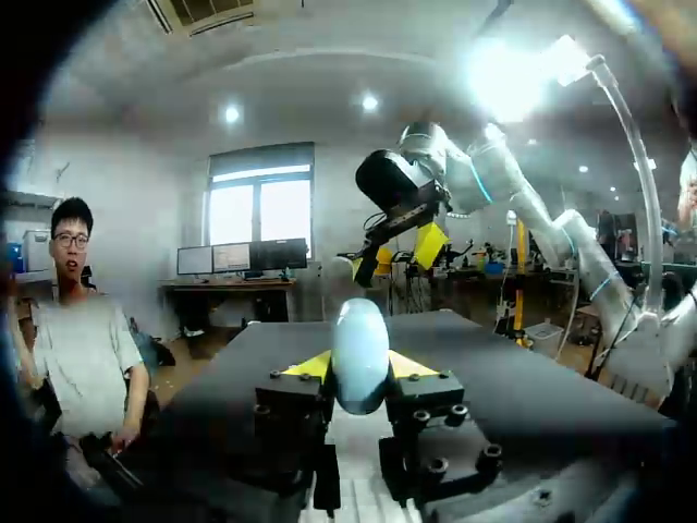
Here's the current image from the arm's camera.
What's the as-the-crow-flies distance from the surface at [431, 162] to the surface at [460, 240]?
Answer:
~289cm.
Next, the distance between the surface at [396, 257] and the surface at [197, 403].
Answer:
~205cm.
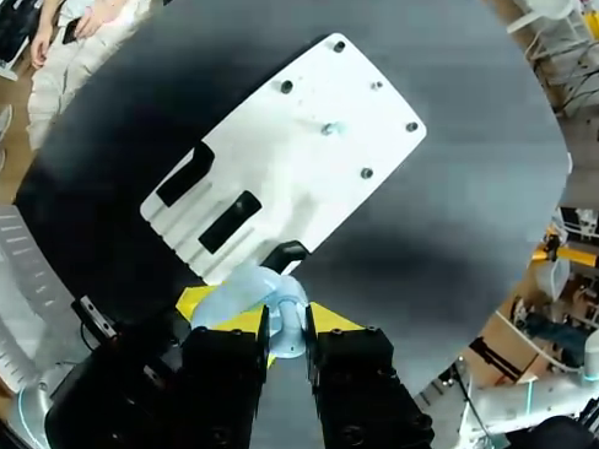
What's the as-the-crow-flies distance from the surface at [96, 242] to the surface at [323, 344]?
Answer:
~29cm.
Next, the distance between the surface at [376, 165] and the surface at [459, 117].
Answer:
~16cm.
